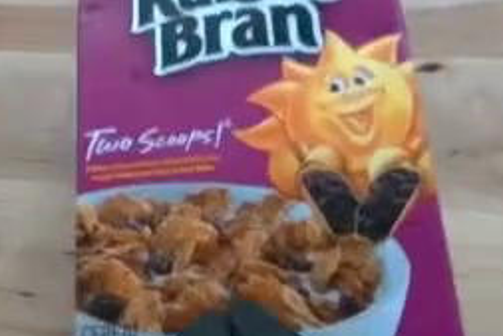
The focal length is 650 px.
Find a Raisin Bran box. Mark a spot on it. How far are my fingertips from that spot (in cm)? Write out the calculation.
Where the fingertips would meet: at (226, 322), depth ≈ 10.9 cm
Raisin Bran box: at (259, 189), depth ≈ 13.0 cm
Ahead = object depth - fingertip depth = 13.0 - 10.9 = 2.1 cm
Right of the fingertips ≈ 0.9 cm
Down from the fingertips ≈ -2.3 cm
Total distance = √(ahead² + right² + down²) = √(2.1² + 0.9² + (-2.3)²) = 3.2 cm
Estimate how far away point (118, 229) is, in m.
0.13
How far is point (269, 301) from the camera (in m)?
0.12
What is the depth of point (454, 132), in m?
0.17
